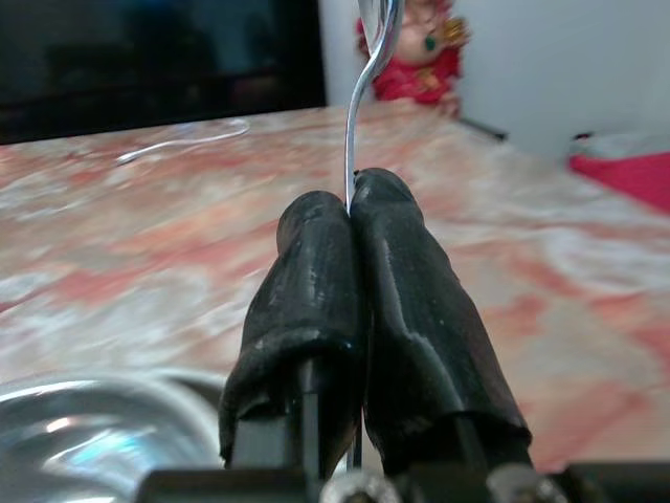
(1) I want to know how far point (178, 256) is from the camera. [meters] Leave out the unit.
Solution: 0.366
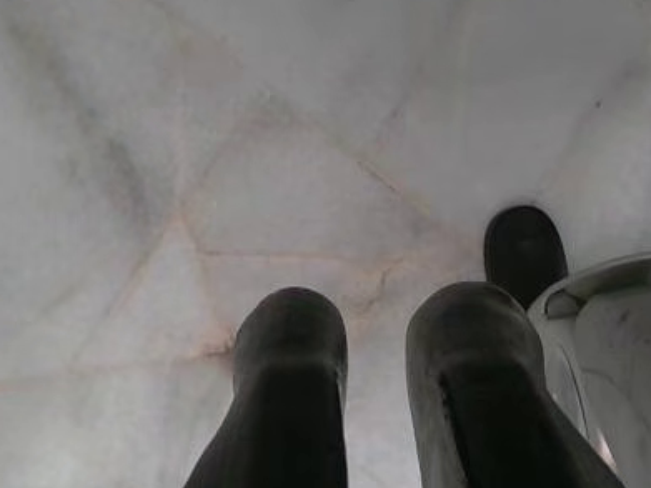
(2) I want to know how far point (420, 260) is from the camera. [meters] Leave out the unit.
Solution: 0.585
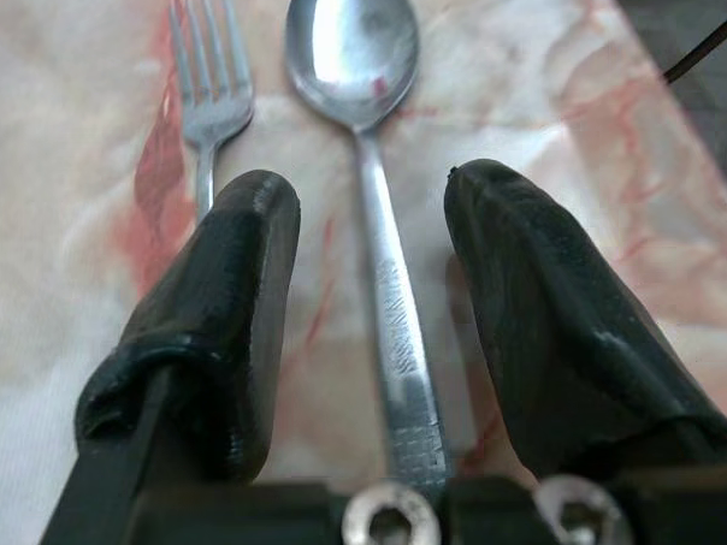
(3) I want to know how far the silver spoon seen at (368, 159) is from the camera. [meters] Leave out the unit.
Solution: 0.134
